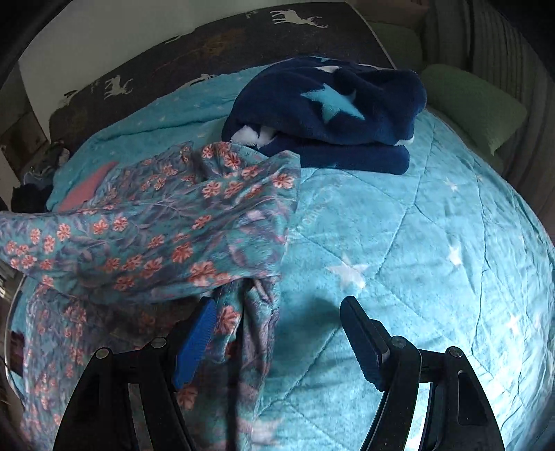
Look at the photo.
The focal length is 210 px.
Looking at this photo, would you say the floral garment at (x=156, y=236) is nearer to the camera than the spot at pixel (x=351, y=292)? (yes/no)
No
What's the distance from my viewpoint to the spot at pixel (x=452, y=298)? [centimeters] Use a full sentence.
By my estimate, the spot at pixel (x=452, y=298) is 11.6 cm from the camera.
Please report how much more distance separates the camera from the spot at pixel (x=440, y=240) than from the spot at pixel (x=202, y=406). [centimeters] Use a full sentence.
Measured from the camera, the spot at pixel (x=440, y=240) sits behind the spot at pixel (x=202, y=406) by 5.8 cm.
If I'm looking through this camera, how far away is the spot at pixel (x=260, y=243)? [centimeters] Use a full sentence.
The camera is separated from the spot at pixel (x=260, y=243) by 12.6 cm.
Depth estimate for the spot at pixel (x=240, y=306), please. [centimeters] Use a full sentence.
The range from the camera to the spot at pixel (x=240, y=306) is 11.9 cm.
